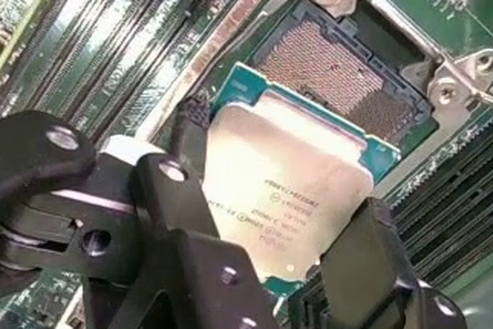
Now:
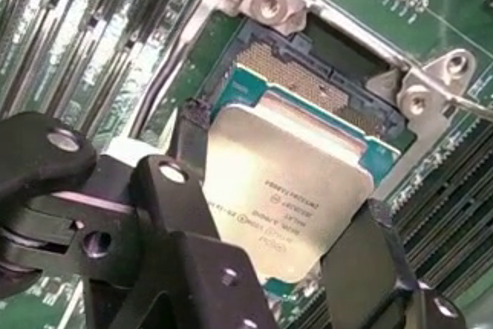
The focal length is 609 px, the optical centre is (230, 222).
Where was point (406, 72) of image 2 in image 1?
[439, 64]
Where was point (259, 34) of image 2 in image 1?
[312, 13]
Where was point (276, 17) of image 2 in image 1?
out of view
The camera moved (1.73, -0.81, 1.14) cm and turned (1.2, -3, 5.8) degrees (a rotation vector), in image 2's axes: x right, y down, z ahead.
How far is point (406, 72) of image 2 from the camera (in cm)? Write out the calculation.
Match in image 1: (439, 64)
Lens distortion: small
With the camera's turn undone = (439, 64) rotated by (-1.2, 3, -5.8) degrees = (457, 53)
Parallax in x = 457 - 406 = 51 px
Pixels from centre = 457 - 230 = 227 px
Depth = (focal length * move right - pixels from centre * move ahead) / parallax = (609 * 1.73 - 227 * 1.14) / 51 = (1053.57 - 258.78) / 51 = 794.79 / 51 = 15.6 cm
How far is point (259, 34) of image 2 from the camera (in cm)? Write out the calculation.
Match in image 1: (312, 13)
Lens distortion: small
With the camera's turn undone = (312, 13) rotated by (-1.2, 3, -5.8) degrees = (323, 17)
Parallax in x = 323 - 259 = 64 px
Pixels from centre = 323 - 230 = 93 px
Depth = (focal length * move right - pixels from centre * move ahead) / parallax = (609 * 1.73 - 93 * 1.14) / 64 = (1053.57 - 106.02) / 64 = 947.55 / 64 = 14.8 cm
